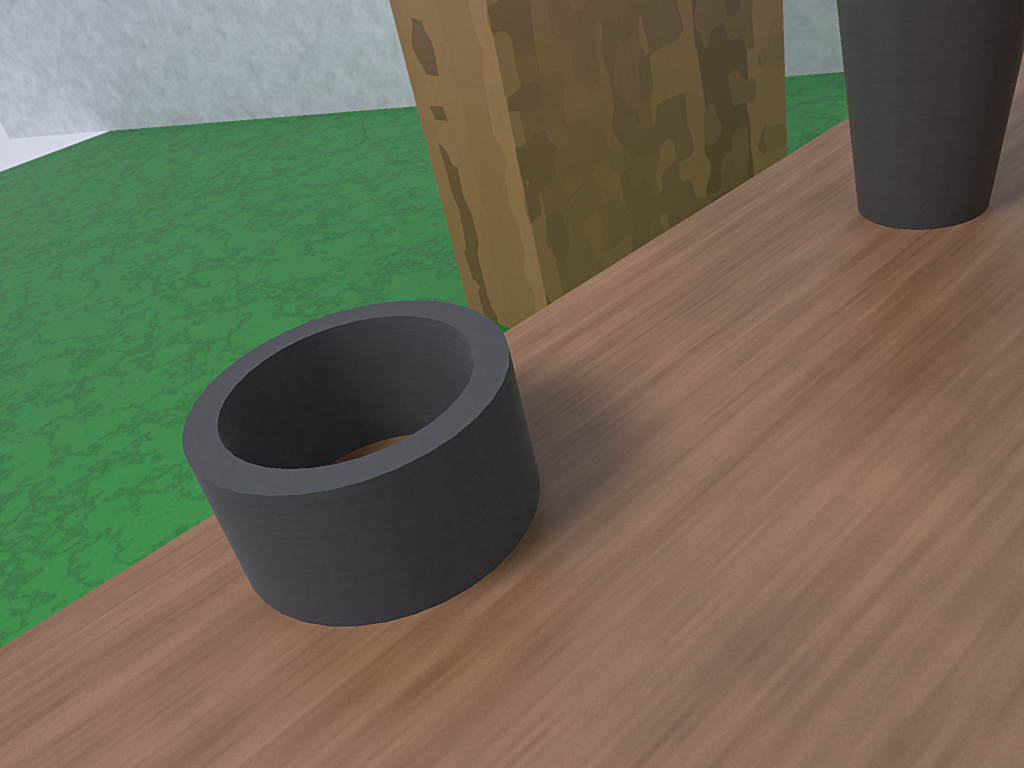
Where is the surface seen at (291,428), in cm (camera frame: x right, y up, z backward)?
(-7.3, -1.5, -29.1)

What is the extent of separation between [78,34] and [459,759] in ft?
14.637

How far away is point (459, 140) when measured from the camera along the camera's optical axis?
162.7 cm

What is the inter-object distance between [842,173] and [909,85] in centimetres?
9.6

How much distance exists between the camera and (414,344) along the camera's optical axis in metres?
0.288

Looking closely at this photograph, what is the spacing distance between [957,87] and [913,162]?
32 millimetres

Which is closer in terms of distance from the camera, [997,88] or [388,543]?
[388,543]

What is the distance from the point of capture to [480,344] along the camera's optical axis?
0.846 ft

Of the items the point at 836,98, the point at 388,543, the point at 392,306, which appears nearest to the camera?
the point at 388,543

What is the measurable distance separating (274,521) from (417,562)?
0.038 m

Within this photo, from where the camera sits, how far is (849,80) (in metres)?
0.349

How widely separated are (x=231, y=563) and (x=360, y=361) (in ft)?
0.249

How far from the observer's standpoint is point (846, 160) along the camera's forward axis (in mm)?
432

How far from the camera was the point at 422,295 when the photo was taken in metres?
2.045

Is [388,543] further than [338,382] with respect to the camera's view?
No

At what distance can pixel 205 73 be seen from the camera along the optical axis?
3.742 metres

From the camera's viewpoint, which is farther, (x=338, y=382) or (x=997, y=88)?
(x=997, y=88)

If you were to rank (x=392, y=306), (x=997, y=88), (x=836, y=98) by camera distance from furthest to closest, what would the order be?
1. (x=836, y=98)
2. (x=997, y=88)
3. (x=392, y=306)

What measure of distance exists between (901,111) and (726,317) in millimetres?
102

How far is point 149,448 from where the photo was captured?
1726 millimetres

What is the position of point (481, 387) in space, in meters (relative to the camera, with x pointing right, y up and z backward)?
(-0.008, -0.001, -0.239)

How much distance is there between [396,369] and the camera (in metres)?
0.296

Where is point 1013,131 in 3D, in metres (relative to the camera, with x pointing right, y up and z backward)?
(0.240, 0.121, -0.421)
